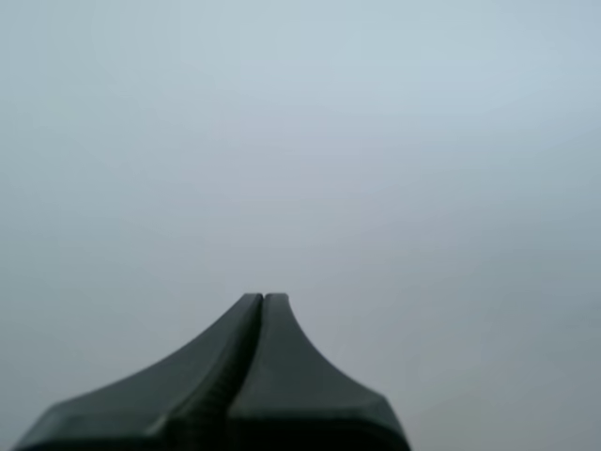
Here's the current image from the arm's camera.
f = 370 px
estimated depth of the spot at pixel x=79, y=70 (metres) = 0.435
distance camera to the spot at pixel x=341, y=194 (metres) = 0.433
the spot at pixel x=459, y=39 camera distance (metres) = 0.397
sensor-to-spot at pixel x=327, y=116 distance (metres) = 0.420
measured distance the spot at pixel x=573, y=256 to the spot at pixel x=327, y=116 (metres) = 0.332
